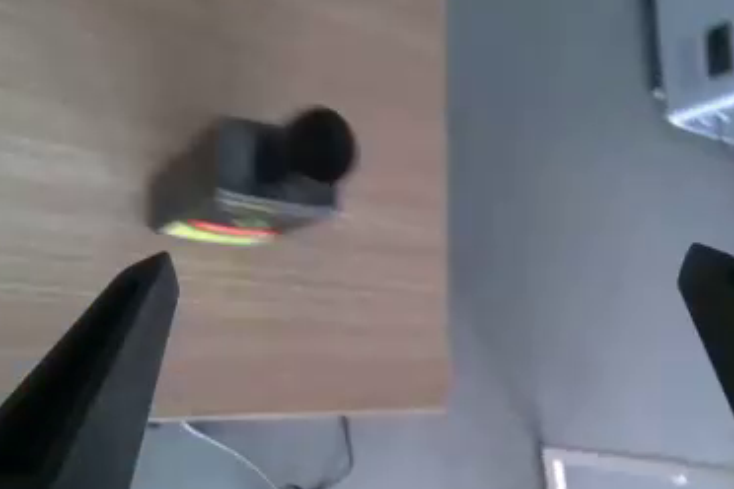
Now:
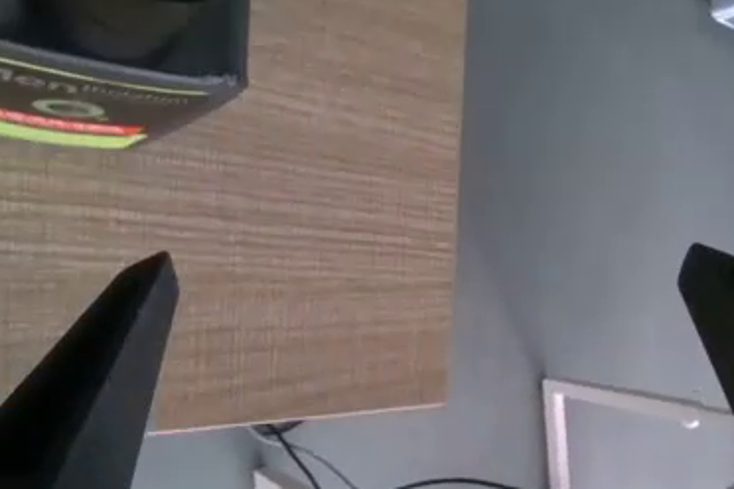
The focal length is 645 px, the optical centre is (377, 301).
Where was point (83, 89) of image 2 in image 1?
[264, 215]
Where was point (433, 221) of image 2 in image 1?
[431, 285]
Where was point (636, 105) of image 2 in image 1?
[608, 199]
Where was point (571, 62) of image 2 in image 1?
[546, 165]
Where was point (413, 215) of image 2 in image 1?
[418, 282]
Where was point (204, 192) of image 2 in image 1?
[292, 269]
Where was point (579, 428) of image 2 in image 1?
out of view
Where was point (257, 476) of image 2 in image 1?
out of view
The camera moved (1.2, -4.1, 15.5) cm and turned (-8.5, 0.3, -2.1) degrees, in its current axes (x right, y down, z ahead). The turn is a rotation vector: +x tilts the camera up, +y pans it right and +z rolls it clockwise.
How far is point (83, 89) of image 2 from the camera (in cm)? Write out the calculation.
In image 1: (264, 215)
Lens distortion: small
Without the rotation = (264, 215) rotated by (8.5, -0.3, 2.1) degrees = (262, 110)
Shift in x = 262 - 83 = 179 px
Pixels from centre = 262 - 377 = -115 px
Depth = (focal length × move right - pixels from centre × move ahead) / shift = (645 × 1.2 - (-115) × 15.5) / 179 = (774 - (-1782.5)) / 179 = 2556.5 / 179 = 14.3 cm
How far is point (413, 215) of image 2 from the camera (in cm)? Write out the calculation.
In image 1: (418, 282)
Lens distortion: small
Without the rotation = (418, 282) rotated by (8.5, -0.3, 2.1) degrees = (418, 187)
Shift in y = 187 - 215 = -28 px
Pixels from centre = 187 - 301 = -114 px
Depth = (focal length × move down - pixels from centre × move ahead) / shift = (645 × (-4.1) - (-114) × 15.5) / (-28) = (-2644.5 - (-1767)) / (-28) = -877.5 / (-28) = 31.3 cm
